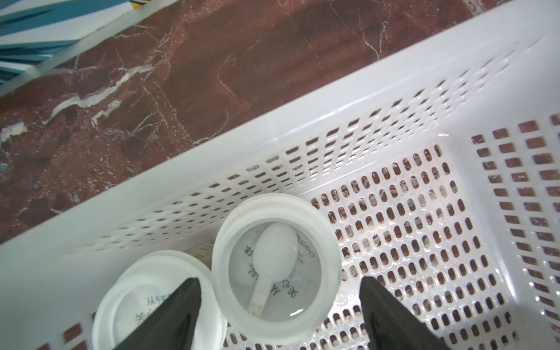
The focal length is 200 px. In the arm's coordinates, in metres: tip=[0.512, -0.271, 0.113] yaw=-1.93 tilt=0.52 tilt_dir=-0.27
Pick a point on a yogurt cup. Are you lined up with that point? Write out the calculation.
Yogurt cup: pixel (238, 273)
Spot straight below the gripper: (280, 277)
Offset right in the image ≈ -0.023 m
Offset up in the image ≈ 0.001 m
Image right, in the arm's axes = (cos(yaw), sin(yaw)) = (cos(-1.93), sin(-1.93)) = (-0.352, -0.936)
Image up, in the arm's axes = (-sin(yaw), cos(yaw)) = (0.936, -0.352)
Move = offset right × image right + offset up × image up = -0.023 × (-0.352, -0.936) + 0.001 × (0.936, -0.352) = (0.009, 0.021) m
Goal = tip + move = (0.512, -0.271) + (0.009, 0.021) = (0.521, -0.250) m
Distance to move = √(0.009² + 0.021²) = 0.023 m
Lined up (within 0.02 m)? 0.023 ≥ 0.02, so no
